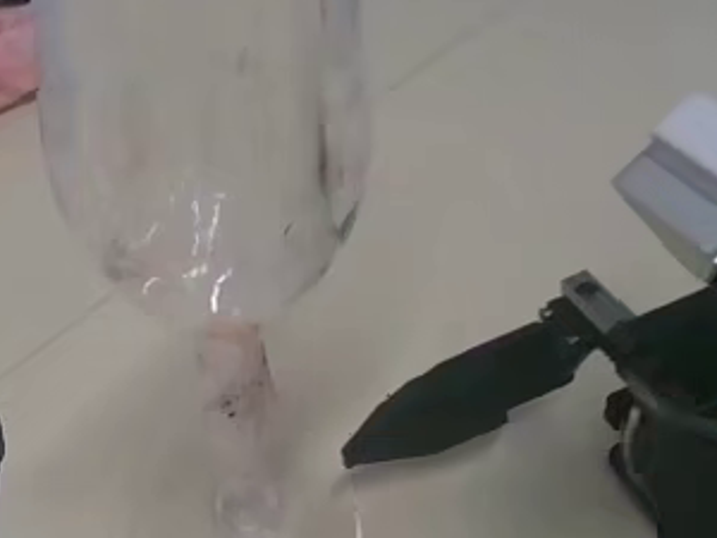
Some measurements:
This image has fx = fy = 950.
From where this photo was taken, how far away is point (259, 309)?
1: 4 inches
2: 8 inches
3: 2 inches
2: 8 inches

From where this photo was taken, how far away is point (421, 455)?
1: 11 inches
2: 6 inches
1: 11 inches

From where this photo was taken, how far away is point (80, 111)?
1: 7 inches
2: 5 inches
1: 7 inches

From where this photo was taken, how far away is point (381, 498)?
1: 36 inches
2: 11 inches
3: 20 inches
2: 11 inches

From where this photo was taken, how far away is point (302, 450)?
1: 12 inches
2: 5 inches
1: 12 inches

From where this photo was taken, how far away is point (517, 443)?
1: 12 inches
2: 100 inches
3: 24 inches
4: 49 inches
1: 12 inches

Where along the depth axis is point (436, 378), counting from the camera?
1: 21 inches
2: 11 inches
2: 11 inches

